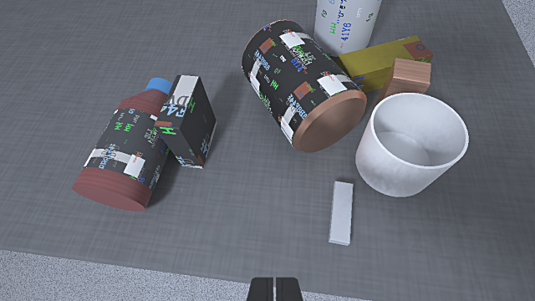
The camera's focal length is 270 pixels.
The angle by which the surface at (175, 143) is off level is 90 degrees.
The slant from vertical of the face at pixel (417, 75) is 89 degrees.
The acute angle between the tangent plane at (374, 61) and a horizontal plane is 0 degrees.
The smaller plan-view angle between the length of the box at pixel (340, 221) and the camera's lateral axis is 79 degrees.
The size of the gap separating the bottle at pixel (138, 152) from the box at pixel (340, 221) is 6in.
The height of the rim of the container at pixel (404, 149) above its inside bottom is 2in.
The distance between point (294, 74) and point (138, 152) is 6in.
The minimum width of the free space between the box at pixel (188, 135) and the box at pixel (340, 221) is 5in.
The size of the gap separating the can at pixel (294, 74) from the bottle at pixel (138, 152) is 3in.
